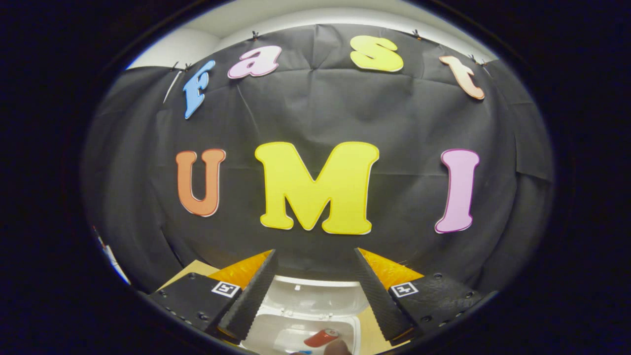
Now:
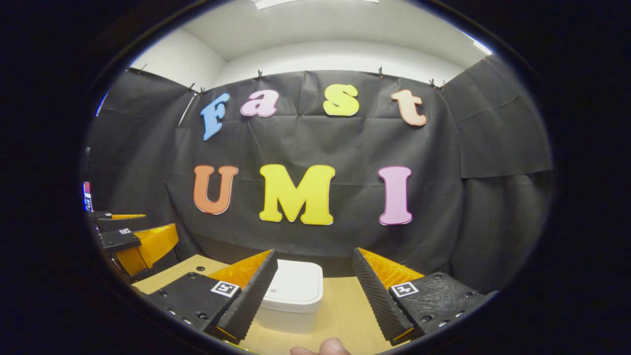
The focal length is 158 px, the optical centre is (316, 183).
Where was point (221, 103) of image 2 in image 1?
[205, 72]
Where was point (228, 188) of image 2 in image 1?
[216, 180]
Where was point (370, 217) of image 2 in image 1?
[422, 222]
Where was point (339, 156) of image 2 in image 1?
[383, 127]
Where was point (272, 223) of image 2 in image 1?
[280, 231]
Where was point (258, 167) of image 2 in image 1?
[252, 148]
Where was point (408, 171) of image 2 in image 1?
[476, 158]
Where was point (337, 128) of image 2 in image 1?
[375, 87]
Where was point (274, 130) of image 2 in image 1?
[275, 91]
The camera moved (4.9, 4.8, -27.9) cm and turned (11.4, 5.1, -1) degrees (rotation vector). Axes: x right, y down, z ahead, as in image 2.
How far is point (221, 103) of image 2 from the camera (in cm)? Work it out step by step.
Same point in image 1: (205, 72)
Lens distortion: too large to triangulate
Estimated depth ~ 80.3 cm
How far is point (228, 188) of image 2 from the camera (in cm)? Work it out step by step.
Same point in image 1: (216, 180)
Lens distortion: too large to triangulate
Estimated depth ~ 71.1 cm
